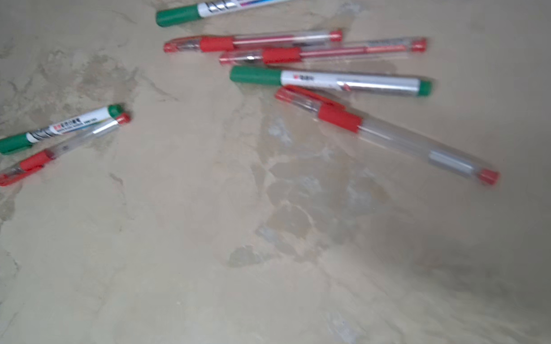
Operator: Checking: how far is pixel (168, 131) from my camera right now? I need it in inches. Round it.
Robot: Maybe 10 inches.
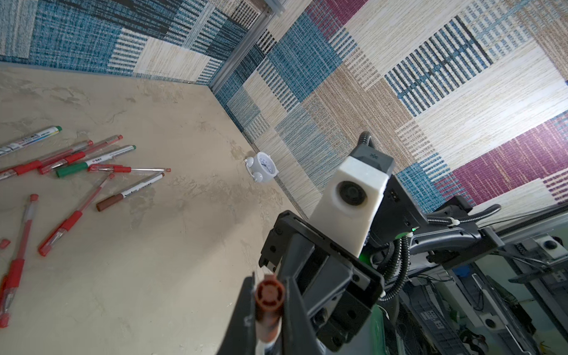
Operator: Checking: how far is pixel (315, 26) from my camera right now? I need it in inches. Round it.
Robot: Maybe 28 inches.
